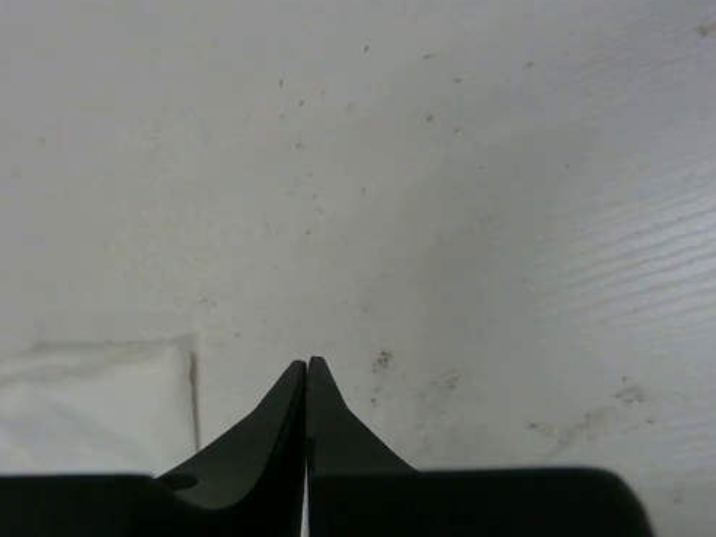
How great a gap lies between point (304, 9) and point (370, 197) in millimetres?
117

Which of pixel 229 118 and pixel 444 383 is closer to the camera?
pixel 444 383

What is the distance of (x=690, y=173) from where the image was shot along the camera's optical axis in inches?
7.97

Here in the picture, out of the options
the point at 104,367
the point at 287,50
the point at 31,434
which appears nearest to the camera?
the point at 287,50

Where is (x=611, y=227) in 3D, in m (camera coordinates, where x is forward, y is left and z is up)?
(0.213, -0.092, 0.015)

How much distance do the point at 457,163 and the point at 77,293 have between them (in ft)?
0.889

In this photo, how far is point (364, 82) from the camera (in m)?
0.280

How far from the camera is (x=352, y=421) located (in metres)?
0.101

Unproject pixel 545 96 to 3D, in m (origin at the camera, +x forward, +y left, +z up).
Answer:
(0.234, -0.074, 0.068)

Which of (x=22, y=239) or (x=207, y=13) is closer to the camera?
(x=207, y=13)

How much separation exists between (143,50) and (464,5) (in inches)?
8.93

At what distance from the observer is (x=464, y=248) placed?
0.240 meters

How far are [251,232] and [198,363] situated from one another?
0.254ft

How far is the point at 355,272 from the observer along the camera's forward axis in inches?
10.46

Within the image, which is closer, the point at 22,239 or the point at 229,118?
the point at 229,118

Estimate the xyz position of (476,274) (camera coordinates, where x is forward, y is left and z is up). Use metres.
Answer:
(0.236, -0.048, -0.003)

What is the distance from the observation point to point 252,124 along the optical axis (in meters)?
0.315

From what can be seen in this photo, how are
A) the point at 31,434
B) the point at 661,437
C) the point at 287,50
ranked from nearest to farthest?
the point at 661,437 < the point at 287,50 < the point at 31,434

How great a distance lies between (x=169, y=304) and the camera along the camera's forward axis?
327 millimetres

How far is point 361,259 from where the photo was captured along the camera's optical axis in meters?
0.265

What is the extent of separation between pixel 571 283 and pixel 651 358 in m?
0.038

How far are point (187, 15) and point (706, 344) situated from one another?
13.17 inches

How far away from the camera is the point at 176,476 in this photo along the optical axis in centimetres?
7.6
